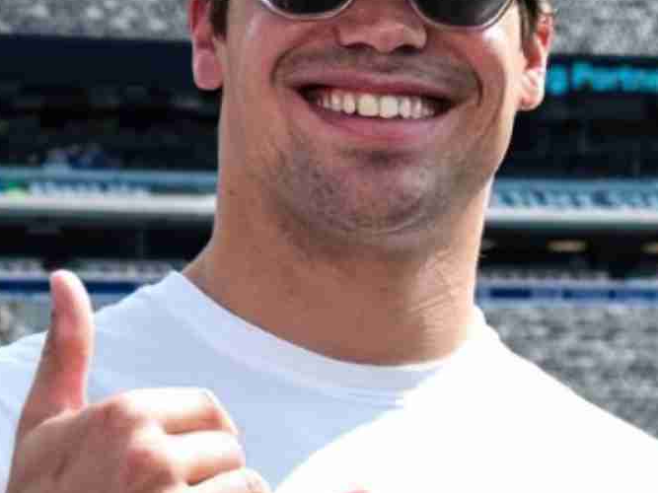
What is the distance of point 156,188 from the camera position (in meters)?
46.0

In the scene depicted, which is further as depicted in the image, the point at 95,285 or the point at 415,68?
the point at 95,285

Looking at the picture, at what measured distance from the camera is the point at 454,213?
3243mm

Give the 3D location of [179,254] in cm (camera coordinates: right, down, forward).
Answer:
(-273, 15, 4642)

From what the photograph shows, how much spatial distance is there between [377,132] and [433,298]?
0.77 ft

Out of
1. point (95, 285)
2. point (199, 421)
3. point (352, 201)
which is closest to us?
point (199, 421)

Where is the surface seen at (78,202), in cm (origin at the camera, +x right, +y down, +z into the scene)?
(-441, -77, 4492)

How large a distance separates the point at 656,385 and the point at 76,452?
128ft

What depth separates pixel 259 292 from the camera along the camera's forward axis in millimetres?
3228

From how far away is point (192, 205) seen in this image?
1790 inches

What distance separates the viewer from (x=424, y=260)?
3235mm

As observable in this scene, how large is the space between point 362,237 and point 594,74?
44.8m

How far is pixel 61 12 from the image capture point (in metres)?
48.7

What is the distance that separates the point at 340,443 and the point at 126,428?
66cm

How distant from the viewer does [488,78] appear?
330 centimetres

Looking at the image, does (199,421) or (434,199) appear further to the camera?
(434,199)

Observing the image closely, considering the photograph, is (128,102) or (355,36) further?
(128,102)

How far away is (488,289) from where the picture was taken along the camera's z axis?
4432 cm

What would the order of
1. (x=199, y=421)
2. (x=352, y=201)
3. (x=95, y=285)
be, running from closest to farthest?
(x=199, y=421)
(x=352, y=201)
(x=95, y=285)

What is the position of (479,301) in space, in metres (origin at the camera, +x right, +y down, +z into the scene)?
(2.52, 0.92, 42.46)

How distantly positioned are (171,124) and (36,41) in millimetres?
3827

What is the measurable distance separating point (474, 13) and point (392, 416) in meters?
0.52

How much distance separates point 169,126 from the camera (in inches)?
1903
